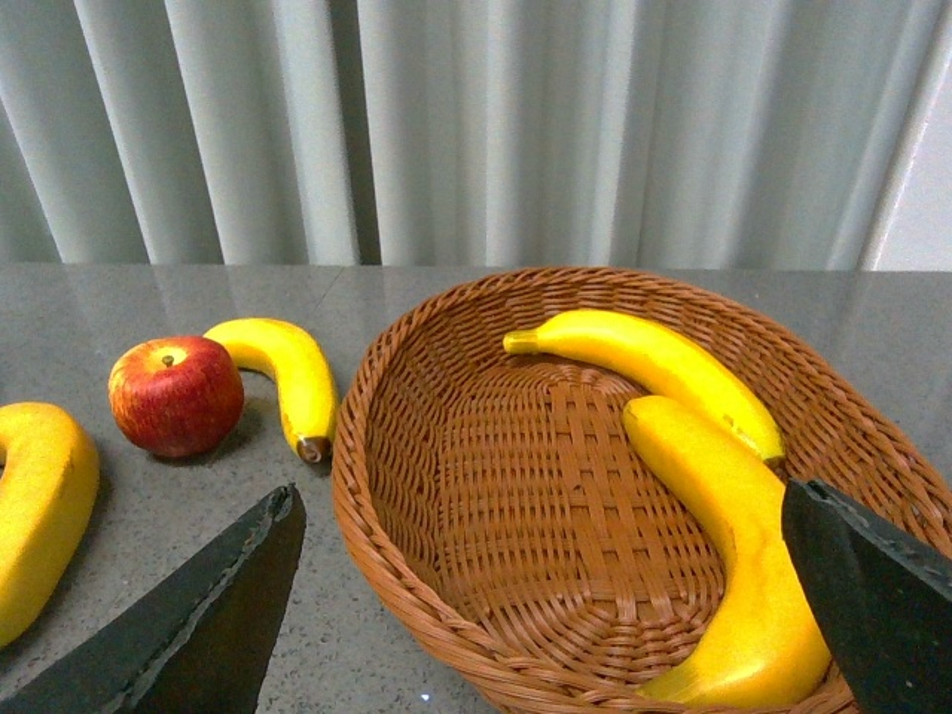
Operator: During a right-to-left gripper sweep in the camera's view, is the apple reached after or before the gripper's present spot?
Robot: after
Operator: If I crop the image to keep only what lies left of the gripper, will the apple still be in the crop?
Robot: yes
